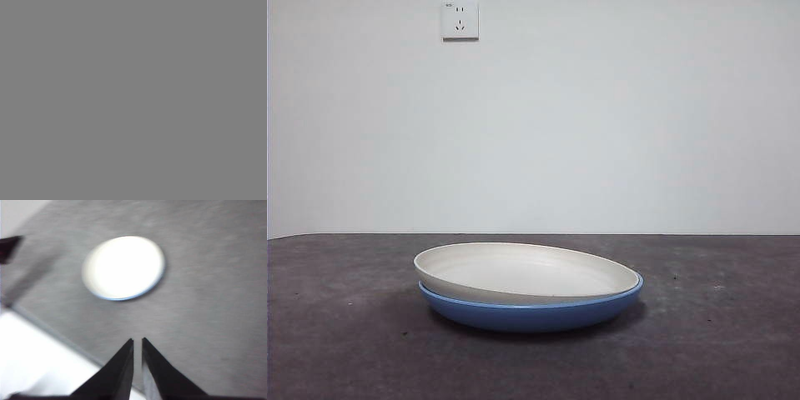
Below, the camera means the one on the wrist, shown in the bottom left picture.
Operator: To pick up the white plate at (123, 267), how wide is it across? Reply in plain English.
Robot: Roughly 24.6cm.
